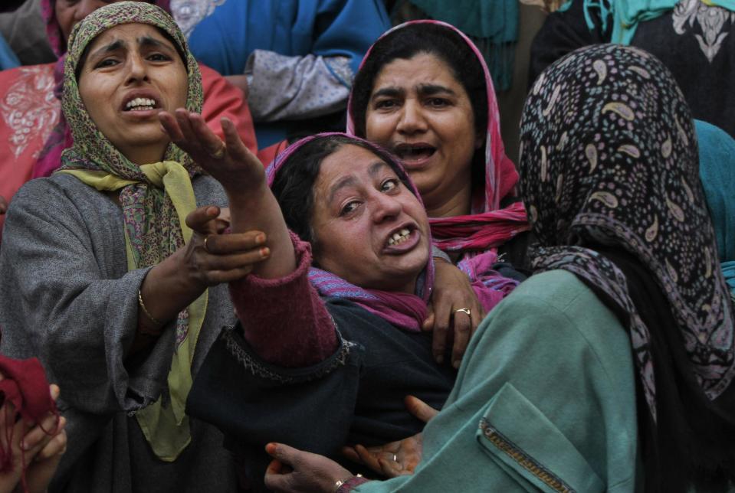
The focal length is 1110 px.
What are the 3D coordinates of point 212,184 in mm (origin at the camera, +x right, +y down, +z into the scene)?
(-468, -186, 3342)

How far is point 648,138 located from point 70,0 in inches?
122

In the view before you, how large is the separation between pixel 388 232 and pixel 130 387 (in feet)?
2.42

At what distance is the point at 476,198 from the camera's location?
3.98 m

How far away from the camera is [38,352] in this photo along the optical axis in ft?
9.41

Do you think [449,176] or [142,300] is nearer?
[142,300]

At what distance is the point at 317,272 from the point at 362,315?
0.21m

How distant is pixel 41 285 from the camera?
279cm

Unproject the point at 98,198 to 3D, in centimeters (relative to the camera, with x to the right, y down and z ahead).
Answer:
(-77, -14, 315)

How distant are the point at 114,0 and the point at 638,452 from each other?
3.23m

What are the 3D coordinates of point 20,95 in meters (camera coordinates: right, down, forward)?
(-1.37, -0.60, 4.37)

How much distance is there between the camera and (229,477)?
3027 mm

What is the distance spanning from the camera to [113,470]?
291 cm

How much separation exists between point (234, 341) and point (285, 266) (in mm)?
234

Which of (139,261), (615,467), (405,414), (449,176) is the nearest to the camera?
(615,467)

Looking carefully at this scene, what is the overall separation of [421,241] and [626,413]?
108cm

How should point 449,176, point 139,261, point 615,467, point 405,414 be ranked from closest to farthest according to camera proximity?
point 615,467
point 405,414
point 139,261
point 449,176

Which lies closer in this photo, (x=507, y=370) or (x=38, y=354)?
(x=507, y=370)

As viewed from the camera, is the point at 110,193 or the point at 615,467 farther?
the point at 110,193

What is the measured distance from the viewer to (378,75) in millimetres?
3938

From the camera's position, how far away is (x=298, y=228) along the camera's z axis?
9.41 feet

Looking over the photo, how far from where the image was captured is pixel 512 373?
1.83 metres

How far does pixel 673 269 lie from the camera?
1.92 metres
